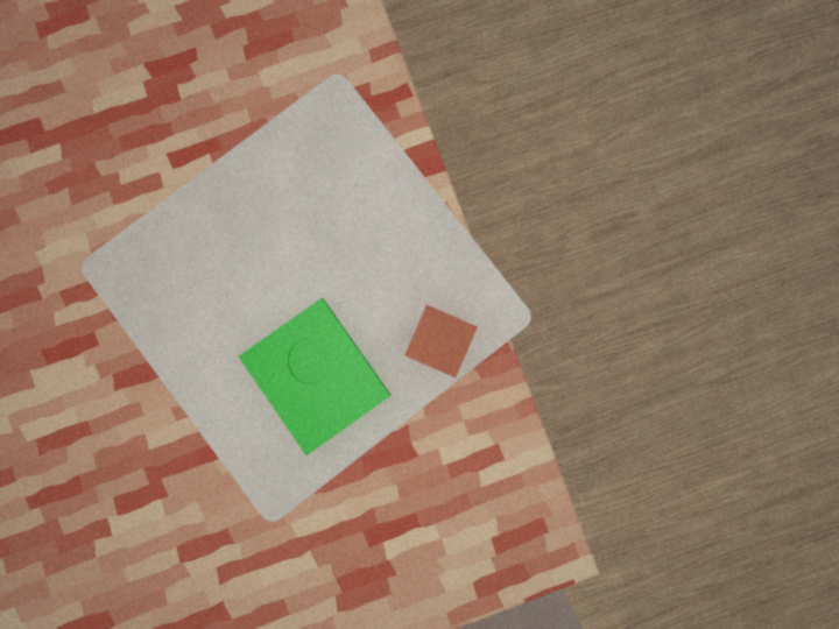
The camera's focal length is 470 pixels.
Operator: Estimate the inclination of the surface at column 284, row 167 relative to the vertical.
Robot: 90°
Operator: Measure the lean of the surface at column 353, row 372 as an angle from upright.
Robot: 90°
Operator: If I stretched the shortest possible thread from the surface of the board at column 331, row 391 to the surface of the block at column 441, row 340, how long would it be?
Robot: 3.0 centimeters
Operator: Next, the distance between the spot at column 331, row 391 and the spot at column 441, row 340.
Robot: 10.4 centimeters
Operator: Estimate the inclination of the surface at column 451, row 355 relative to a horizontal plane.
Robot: 0°
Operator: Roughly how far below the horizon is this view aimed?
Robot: 87°
